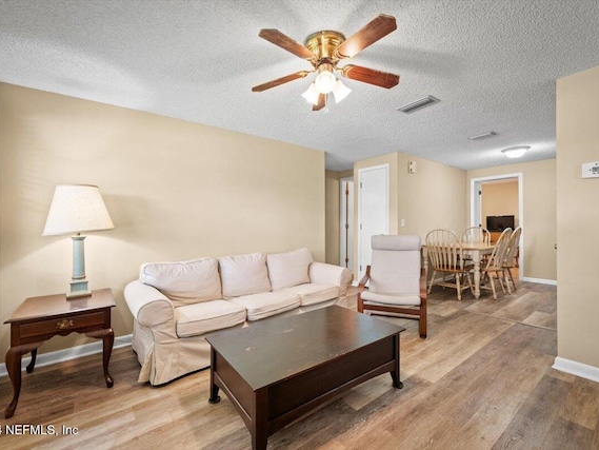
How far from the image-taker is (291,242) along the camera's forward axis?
383 cm

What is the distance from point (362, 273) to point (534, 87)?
3.42 metres

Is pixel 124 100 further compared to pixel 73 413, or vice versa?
pixel 124 100

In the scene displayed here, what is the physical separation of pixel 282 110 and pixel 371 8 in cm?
138

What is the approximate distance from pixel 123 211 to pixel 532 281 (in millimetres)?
6664

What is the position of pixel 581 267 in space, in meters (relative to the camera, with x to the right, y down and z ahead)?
(2.14, 0.32, 2.10)

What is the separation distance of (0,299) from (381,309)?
131 inches

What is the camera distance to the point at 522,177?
5.23 metres

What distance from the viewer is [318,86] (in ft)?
5.40

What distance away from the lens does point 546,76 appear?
6.98ft

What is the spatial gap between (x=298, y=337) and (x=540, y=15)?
2301 millimetres

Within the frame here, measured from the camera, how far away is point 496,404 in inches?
69.8

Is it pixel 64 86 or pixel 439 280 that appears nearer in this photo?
pixel 64 86

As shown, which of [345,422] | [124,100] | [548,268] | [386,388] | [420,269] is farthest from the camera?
[548,268]

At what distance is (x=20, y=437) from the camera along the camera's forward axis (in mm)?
1507

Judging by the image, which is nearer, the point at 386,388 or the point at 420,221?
the point at 386,388

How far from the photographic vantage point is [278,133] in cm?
340

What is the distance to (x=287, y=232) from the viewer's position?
12.4ft

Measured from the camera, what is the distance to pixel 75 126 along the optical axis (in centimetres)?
241

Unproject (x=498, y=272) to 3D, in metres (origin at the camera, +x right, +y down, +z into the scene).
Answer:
(3.20, 0.76, 4.44)

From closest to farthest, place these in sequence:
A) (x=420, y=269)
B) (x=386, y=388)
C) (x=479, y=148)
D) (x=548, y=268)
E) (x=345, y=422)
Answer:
1. (x=345, y=422)
2. (x=386, y=388)
3. (x=420, y=269)
4. (x=479, y=148)
5. (x=548, y=268)

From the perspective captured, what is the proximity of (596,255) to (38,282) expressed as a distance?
435 centimetres

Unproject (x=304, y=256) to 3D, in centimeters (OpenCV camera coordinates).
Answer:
(7, 40, 352)
